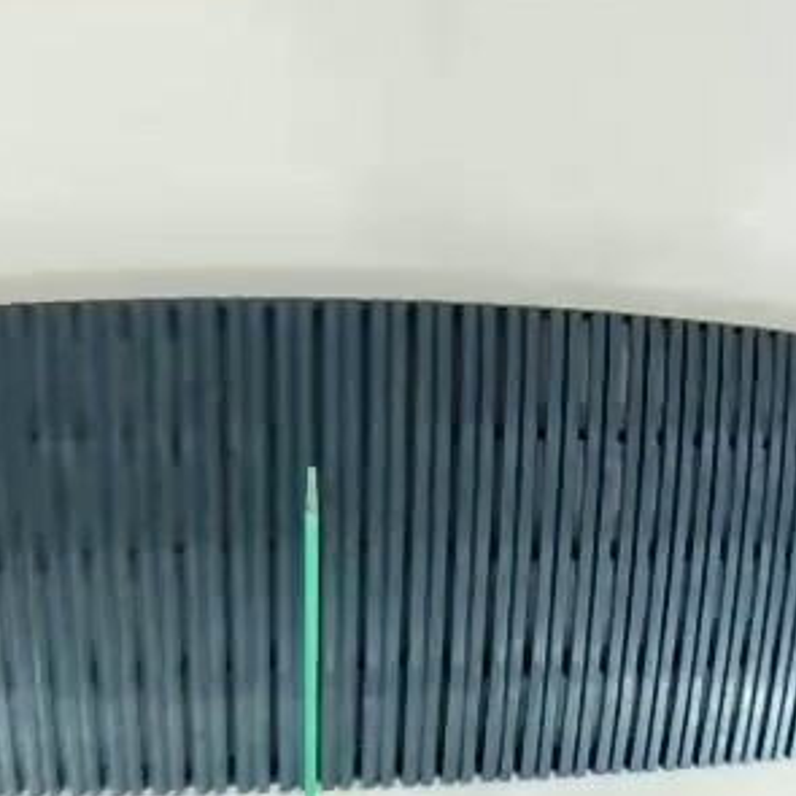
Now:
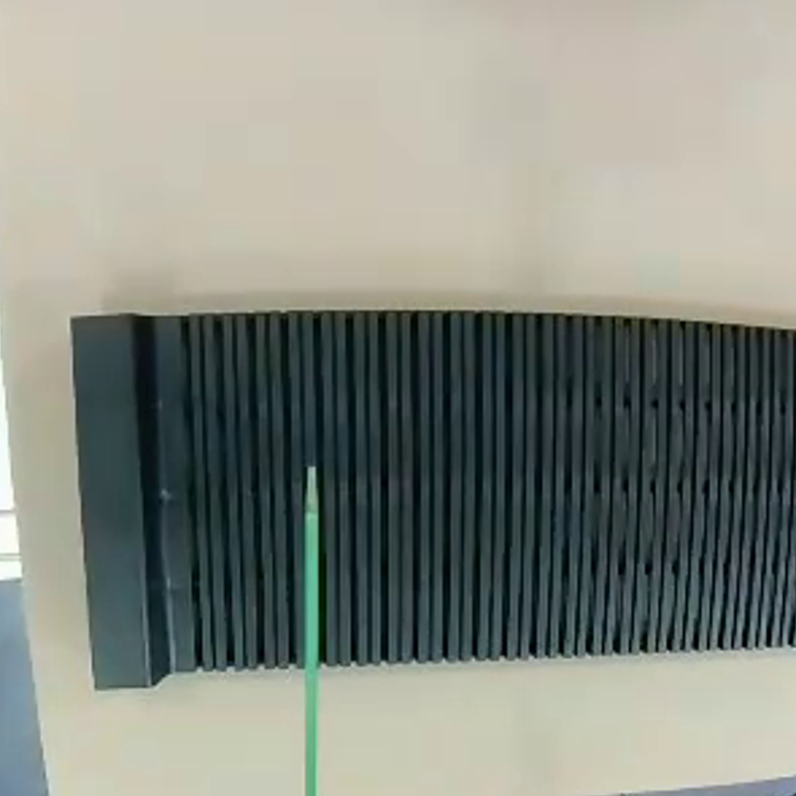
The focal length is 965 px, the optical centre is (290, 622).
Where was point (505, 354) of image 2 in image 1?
[406, 362]
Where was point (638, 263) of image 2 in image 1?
[605, 233]
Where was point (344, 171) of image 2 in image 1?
[180, 98]
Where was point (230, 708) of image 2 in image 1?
out of view
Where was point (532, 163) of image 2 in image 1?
[457, 88]
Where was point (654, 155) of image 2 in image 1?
[632, 84]
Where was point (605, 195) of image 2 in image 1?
[561, 136]
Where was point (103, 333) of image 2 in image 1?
out of view
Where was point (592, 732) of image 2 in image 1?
out of view
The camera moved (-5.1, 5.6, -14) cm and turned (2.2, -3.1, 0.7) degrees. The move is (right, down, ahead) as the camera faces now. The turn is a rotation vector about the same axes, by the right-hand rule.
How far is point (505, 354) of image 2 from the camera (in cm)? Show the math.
Match in image 1: (406, 362)
Lens distortion: too large to triangulate
Estimated depth ≈ 45.8 cm
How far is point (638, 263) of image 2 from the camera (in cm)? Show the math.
Match in image 1: (605, 233)
Lens distortion: too large to triangulate
Estimated depth ≈ 46.9 cm
